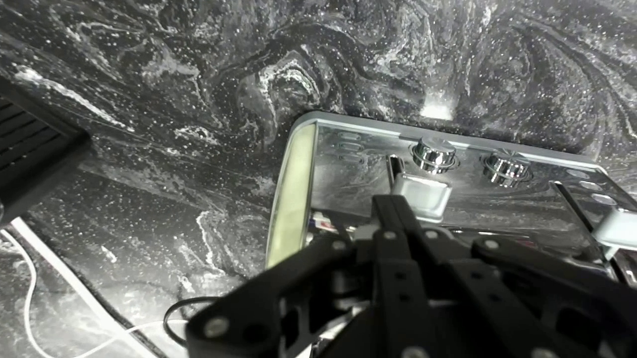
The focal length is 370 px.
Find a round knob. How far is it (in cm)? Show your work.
Location: (434, 150)
Edge pixels: (413, 153), (455, 153)
Size in pixels = 455 − 413 = 42 px
Physical size ≈ 2.9 cm
Distance from the camera = focal length × physical size ÷ size in pixels = 370 × 2.9 ÷ 42 = 25.5 cm
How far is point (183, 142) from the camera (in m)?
0.333
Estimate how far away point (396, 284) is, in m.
0.094
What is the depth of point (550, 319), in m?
0.103
